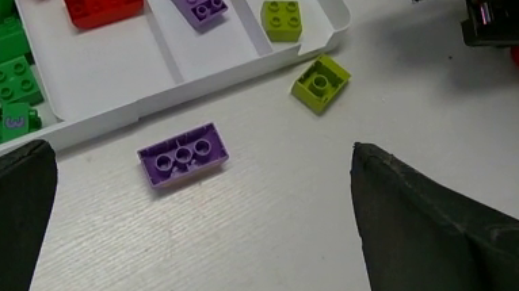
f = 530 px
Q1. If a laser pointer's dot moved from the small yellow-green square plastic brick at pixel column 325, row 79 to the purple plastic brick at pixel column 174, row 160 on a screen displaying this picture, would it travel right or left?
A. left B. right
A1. A

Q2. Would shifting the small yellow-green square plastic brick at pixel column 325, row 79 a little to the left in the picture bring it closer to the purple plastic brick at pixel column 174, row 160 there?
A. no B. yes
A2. B

